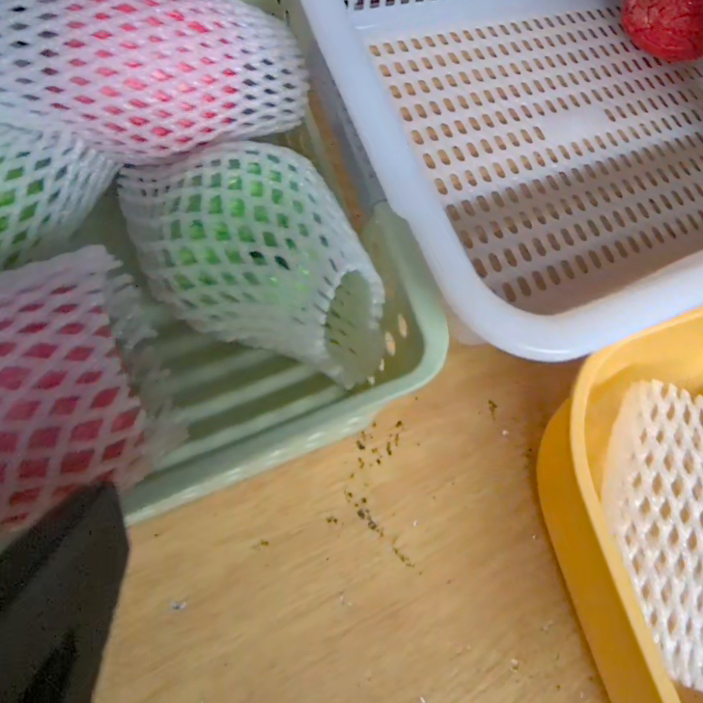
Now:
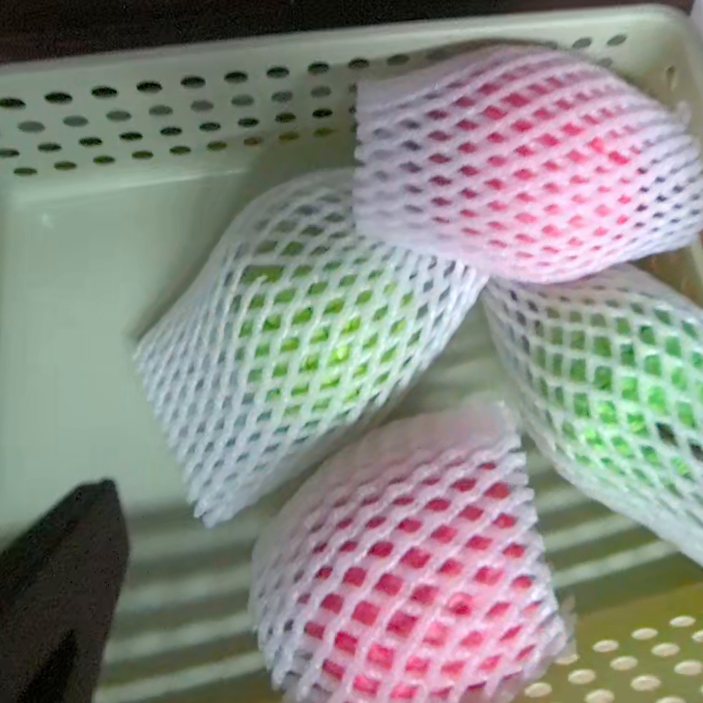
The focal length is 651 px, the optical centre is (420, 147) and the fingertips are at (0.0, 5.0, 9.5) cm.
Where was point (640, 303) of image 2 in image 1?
[235, 149]
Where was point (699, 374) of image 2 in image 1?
[275, 184]
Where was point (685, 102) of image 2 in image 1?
[283, 9]
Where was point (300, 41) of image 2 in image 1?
out of view
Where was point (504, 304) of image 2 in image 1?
[131, 188]
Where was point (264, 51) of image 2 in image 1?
out of view
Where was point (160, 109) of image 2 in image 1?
out of view
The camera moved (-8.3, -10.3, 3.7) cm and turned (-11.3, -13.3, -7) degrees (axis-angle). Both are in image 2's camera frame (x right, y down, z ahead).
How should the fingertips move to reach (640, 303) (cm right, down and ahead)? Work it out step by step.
Same point in image 1: (235, 149)
Lens distortion: small
With the camera's turn undone = (235, 149) rotated by (11.3, 13.3, 7) degrees = (398, 8)
Disparity in y = 8 − 303 = -295 px
Pixels from centre = 8 − 147 = -139 px
Depth = (focal length × move down − pixels from centre × move ahead) / disparity = (651 × (-10.3) − (-139) × 3.7) / (-295) = (-6705.3 − (-514.3)) / (-295) = -6191 / (-295) = 21.0 cm
Right of the camera ≈ 7.1 cm
Down from the camera ≈ 4.7 cm
From the fingertips = (right, down, depth) − fingertips = (7.1, 4.7, 21.0) − (0.0, 5.0, 9.5) = (7.1, -0.3, 11.5) cm
Between the fingers? no
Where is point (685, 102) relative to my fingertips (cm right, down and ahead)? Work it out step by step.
Same point in image 1: (283, 9)
Lens distortion: small
With the camera's turn undone = (283, 9) rotated by (11.3, 13.3, 7) degrees = (459, -136)
Disparity in y = -136 − 102 = -238 px
Pixels from centre = -136 − 147 = -283 px
Depth = (focal length × move down − pixels from centre × move ahead) / disparity = (651 × (-10.3) − (-283) × 3.7) / (-238) = (-6705.3 − (-1047.1)) / (-238) = -5658.2 / (-238) = 23.8 cm
Right of the camera = (x − centre x) × depth / focal length = (685 − 420) × 23.8 / 651 = 9.7 cm
Down from the camera = (y − centre y) × depth / focal length = (102 − 147) × 23.8 / 651 = -1.6 cm
From the fingertips = (right, down, depth) − fingertips = (9.7, -1.6, 23.8) − (0.0, 5.0, 9.5) = (9.7, -6.6, 14.3) cm
Between the fingers? no
